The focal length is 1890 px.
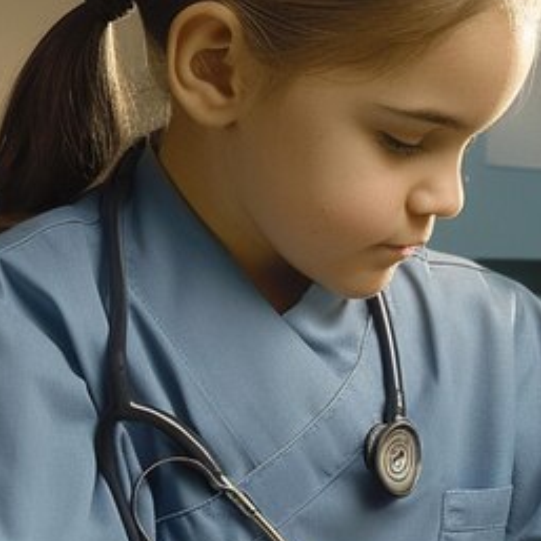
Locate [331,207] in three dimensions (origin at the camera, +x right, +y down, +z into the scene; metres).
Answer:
(0.03, -0.03, 1.01)

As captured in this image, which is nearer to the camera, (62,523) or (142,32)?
(62,523)

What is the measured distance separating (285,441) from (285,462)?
0.04 feet

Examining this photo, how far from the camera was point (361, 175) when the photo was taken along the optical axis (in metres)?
1.00

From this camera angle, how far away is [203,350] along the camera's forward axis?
3.57ft

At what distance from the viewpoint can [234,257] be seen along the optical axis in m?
1.13

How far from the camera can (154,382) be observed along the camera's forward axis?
107cm

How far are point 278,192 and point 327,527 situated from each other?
200 mm

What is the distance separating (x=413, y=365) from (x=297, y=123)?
0.72 feet

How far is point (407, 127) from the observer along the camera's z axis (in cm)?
99

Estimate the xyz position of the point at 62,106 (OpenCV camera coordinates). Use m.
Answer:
(-0.13, -0.10, 1.19)

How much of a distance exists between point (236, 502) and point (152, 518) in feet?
0.15

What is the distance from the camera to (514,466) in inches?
47.4

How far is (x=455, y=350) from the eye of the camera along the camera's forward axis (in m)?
1.20

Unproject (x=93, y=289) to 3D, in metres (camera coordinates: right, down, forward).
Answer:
(-0.10, 0.01, 1.06)

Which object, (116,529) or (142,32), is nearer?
(116,529)

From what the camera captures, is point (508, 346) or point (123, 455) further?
point (508, 346)

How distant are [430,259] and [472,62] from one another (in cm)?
29

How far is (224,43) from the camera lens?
1072mm

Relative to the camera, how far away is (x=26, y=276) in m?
1.04

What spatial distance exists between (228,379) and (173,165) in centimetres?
15
